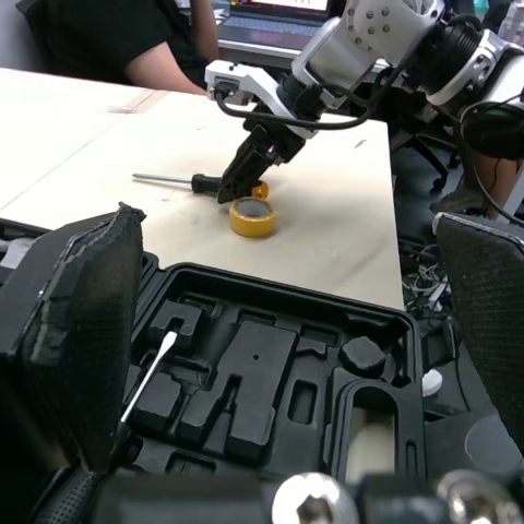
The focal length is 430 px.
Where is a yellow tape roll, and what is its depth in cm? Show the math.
Position in the image: (253, 215)
Edge pixels: (229, 217), (275, 217)
Size in pixels = 275 − 229 = 46 px
Physical size ≈ 4.5 cm
Distance = focal length × physical size / size in pixels = 430 × 4.5 / 46 = 42.1 cm
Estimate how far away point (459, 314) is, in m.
0.090
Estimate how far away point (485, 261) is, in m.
0.080
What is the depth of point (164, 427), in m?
0.232
